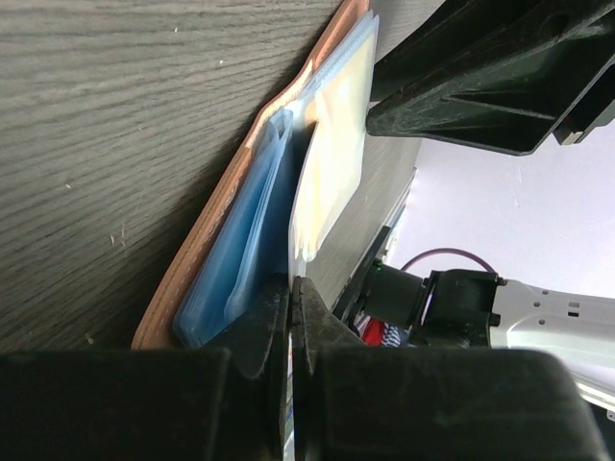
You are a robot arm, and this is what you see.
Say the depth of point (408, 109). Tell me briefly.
Around 18.3 cm.
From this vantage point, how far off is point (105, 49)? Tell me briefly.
Roughly 6.5 cm.
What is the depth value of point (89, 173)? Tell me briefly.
7.0 cm, roughly.
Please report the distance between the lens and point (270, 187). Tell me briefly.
Roughly 11.6 cm.
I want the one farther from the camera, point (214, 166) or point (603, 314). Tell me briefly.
Point (603, 314), by depth.
